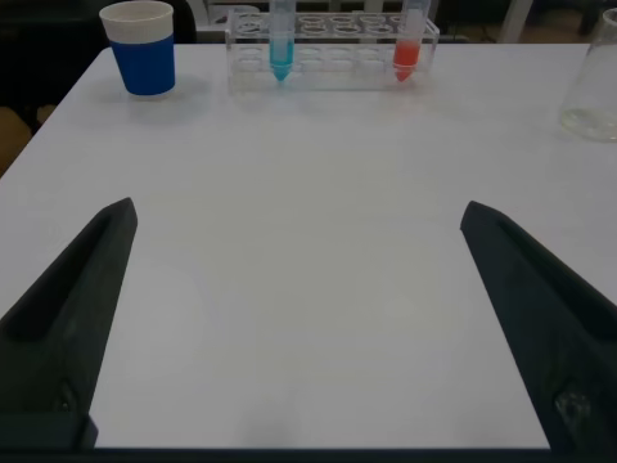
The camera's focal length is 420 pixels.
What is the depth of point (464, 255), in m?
0.306
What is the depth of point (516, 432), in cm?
21.6
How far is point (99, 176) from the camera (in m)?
0.378
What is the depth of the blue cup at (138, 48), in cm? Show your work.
Real span ≈ 6.4 cm
Edge pixels: (112, 49), (172, 47)
Span in pixels = √((172 − 112)² + (49 − 47)²) = 60 px
Depth = focal length × real span ÷ span in pixels = 420 × 6.4 ÷ 60 = 44.8 cm
